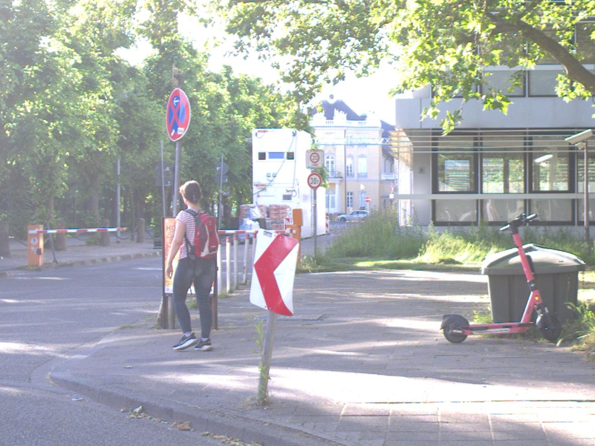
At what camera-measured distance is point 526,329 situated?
14825mm

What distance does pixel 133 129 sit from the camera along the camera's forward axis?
177 feet

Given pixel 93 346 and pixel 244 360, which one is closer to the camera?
pixel 244 360

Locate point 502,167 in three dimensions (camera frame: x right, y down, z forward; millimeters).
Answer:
(6008, -1604, 45591)

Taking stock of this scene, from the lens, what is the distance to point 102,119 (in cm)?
5385

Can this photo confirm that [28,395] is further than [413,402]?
Yes

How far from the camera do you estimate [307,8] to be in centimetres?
3121

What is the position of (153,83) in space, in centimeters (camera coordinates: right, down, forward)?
(-571, -551, 6182)

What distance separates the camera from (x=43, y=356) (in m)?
15.4

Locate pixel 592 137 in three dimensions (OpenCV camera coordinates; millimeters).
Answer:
(7127, -2065, 37571)

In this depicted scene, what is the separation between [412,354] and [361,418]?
469cm

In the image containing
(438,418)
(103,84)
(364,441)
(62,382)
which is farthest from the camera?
(103,84)

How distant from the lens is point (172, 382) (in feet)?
39.1

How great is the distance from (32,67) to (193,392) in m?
31.2

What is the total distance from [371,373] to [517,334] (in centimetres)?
268

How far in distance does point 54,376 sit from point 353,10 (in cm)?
1914

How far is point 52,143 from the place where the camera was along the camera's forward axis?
45388 mm

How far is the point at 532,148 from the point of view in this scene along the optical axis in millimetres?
45199

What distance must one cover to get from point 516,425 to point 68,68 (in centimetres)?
3778

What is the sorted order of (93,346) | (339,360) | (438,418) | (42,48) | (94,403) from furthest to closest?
(42,48) → (93,346) → (339,360) → (94,403) → (438,418)

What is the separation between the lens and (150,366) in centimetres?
1386

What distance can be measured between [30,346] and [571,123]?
30.1m

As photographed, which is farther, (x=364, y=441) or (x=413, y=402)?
(x=413, y=402)
